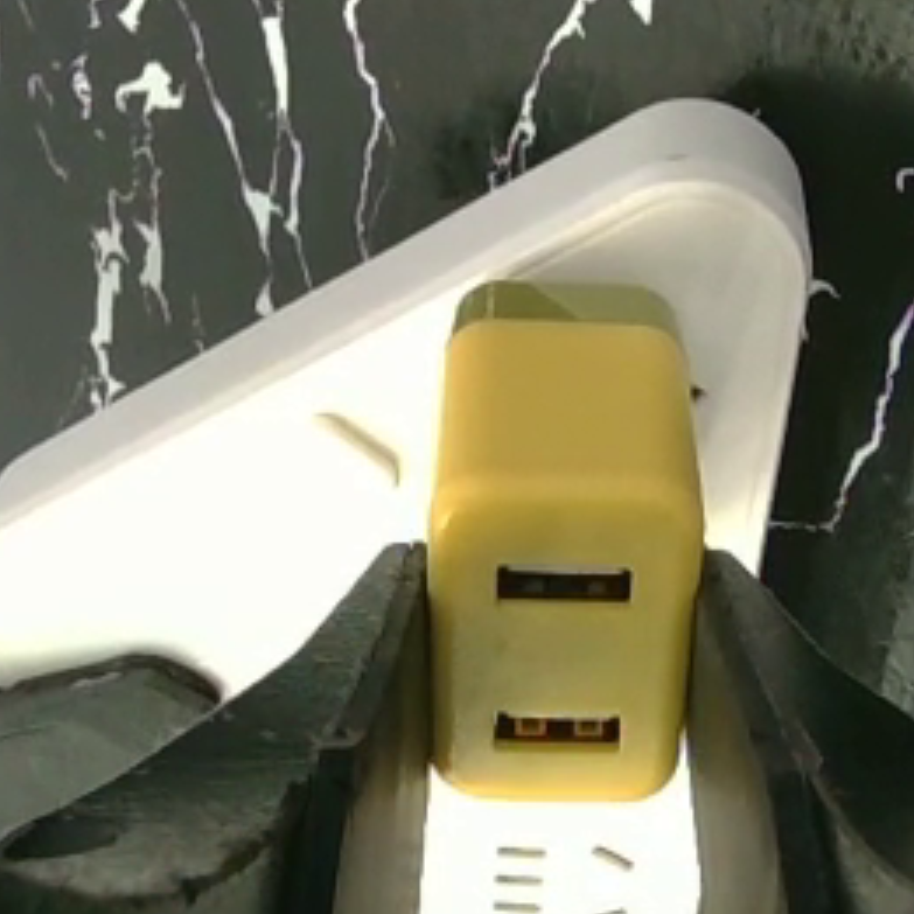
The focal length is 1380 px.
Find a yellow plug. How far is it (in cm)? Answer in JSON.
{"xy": [569, 495], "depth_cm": 12.5}
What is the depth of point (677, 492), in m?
0.126
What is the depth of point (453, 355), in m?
0.147
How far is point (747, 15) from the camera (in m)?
0.181
